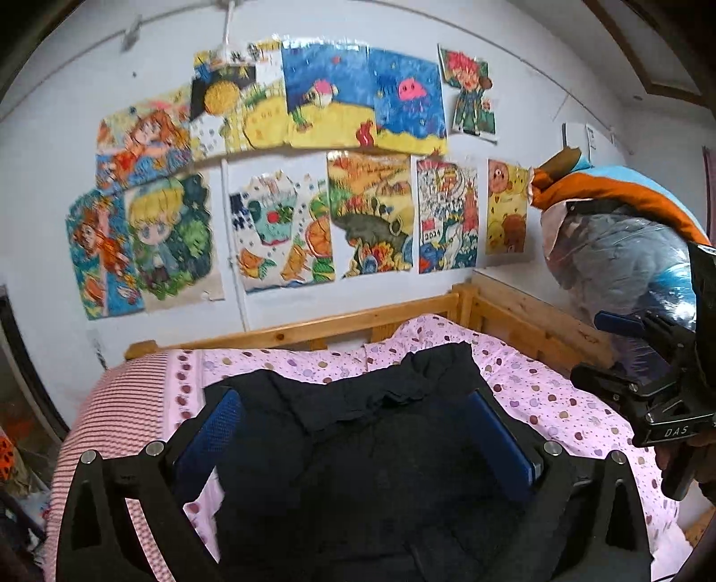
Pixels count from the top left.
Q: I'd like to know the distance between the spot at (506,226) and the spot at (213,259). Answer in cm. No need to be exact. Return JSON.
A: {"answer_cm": 105}
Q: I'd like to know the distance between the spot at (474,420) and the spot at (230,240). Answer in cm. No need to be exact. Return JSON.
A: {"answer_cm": 71}
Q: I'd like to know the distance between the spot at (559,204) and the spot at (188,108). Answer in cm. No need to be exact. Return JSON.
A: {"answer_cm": 94}
